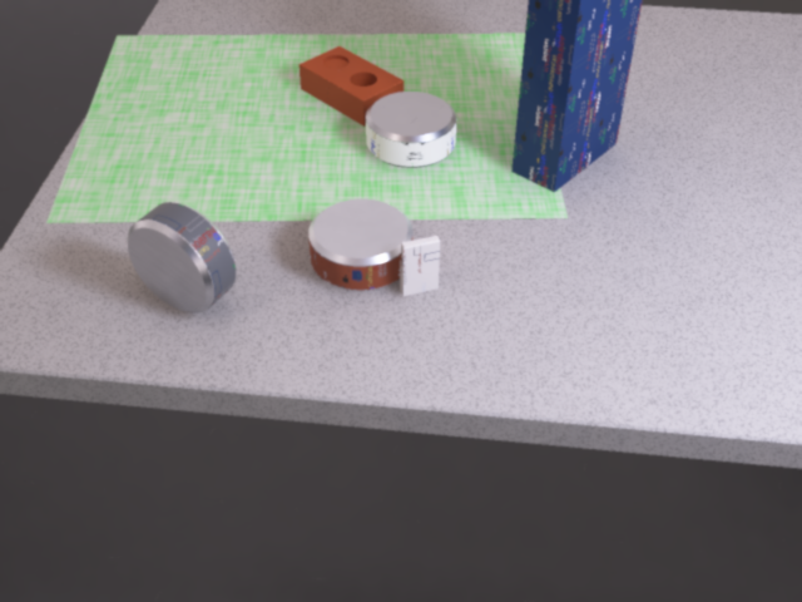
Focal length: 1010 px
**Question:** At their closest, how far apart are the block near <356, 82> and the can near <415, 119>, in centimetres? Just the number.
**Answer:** 1.1

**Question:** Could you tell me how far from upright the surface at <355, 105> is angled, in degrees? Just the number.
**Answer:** 1

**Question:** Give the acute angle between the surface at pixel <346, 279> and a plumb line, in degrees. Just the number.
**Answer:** 0

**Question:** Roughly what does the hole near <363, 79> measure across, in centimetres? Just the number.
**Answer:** 2.7

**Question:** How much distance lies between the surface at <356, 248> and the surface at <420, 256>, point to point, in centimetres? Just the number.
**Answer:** 5.2

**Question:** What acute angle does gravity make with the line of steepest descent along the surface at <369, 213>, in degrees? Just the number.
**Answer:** 90

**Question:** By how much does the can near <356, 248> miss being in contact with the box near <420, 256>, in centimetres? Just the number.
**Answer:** 0.8

